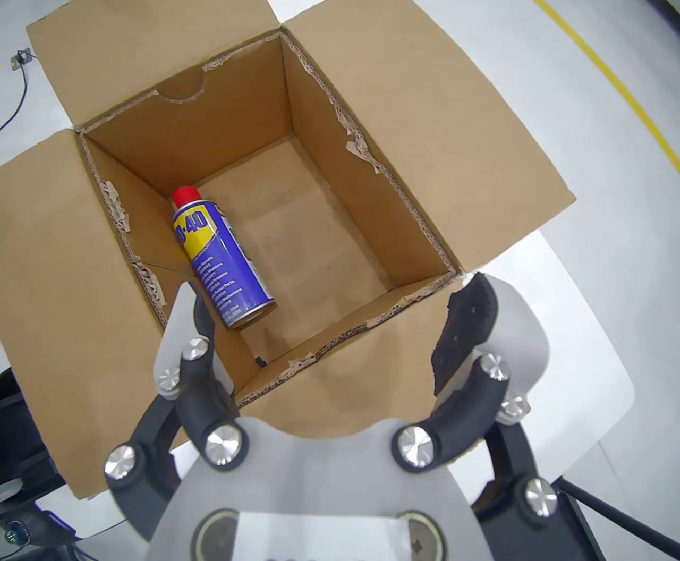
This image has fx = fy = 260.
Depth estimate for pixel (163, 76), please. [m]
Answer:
Approx. 0.233 m
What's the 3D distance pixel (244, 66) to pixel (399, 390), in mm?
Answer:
Approx. 351 mm
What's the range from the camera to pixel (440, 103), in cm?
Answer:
Approx. 21.8 cm
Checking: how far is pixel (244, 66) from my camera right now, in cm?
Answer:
Approx. 25.7 cm
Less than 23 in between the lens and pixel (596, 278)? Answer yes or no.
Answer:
No
